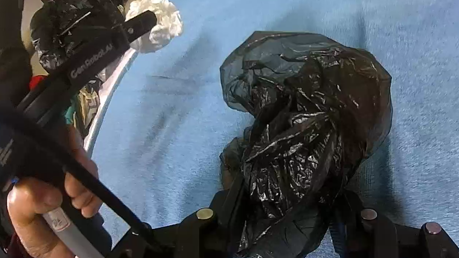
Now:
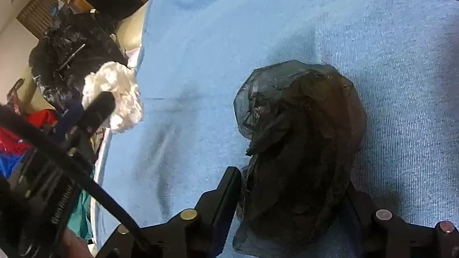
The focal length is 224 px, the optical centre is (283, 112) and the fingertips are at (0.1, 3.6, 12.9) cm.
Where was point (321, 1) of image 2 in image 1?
out of view
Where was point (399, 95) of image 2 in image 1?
[455, 111]
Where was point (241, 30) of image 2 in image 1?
[270, 14]
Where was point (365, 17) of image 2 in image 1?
[419, 21]
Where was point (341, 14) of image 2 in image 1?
[392, 13]
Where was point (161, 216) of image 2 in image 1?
[155, 212]
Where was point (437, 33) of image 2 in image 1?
out of view
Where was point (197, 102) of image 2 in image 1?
[208, 87]
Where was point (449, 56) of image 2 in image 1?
out of view
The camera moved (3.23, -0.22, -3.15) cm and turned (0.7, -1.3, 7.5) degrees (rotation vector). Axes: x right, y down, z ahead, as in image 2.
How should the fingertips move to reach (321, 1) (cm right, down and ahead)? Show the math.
Same point in image 1: out of view, so can't triangulate
Depth by eye ≈ 23.3 cm
Right of the camera ≈ 4.3 cm
Down from the camera ≈ -12.8 cm
From the fingertips = (right, down, depth) − fingertips = (4.3, -12.8, 23.3) − (0.1, 3.6, 12.9) = (4.2, -16.4, 10.4) cm
Between the fingers? no
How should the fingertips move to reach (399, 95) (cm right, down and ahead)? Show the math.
Same point in image 1: (455, 111)
Lens distortion: too large to triangulate
Depth by eye ≈ 14.6 cm
Right of the camera ≈ 8.4 cm
Down from the camera ≈ -1.2 cm
From the fingertips = (right, down, depth) − fingertips = (8.4, -1.2, 14.6) − (0.1, 3.6, 12.9) = (8.3, -4.8, 1.7) cm
Between the fingers? no
